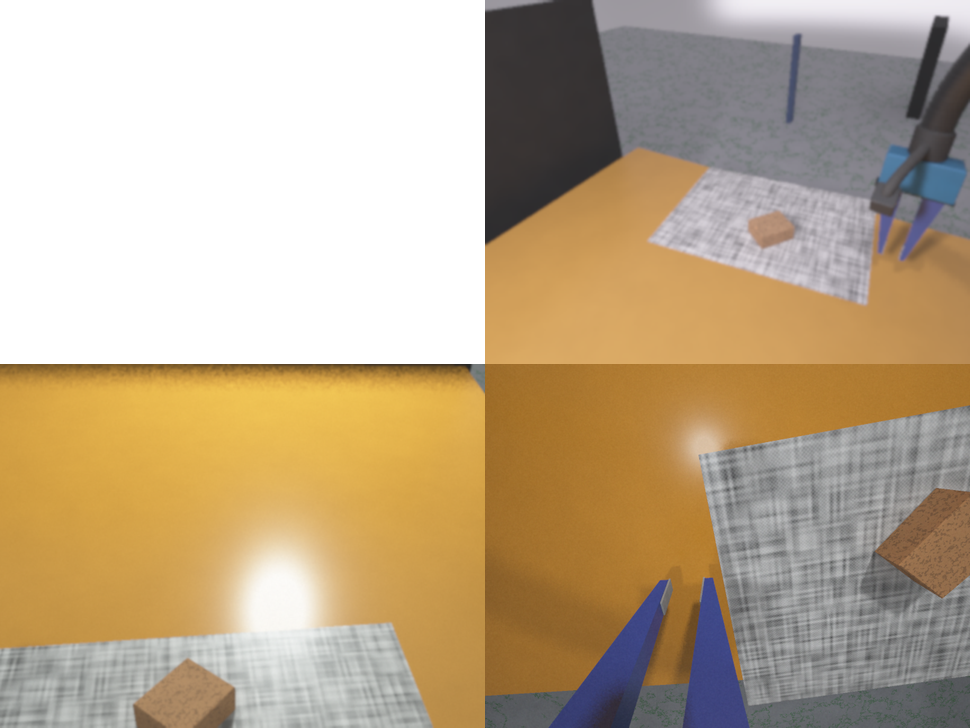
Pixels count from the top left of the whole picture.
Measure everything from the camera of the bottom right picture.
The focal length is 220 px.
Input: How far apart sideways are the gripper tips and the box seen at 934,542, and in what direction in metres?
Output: Right by 0.177 metres.
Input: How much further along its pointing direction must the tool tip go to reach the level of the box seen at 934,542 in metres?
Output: 0.008 metres.
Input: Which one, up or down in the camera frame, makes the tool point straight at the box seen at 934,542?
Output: Up.
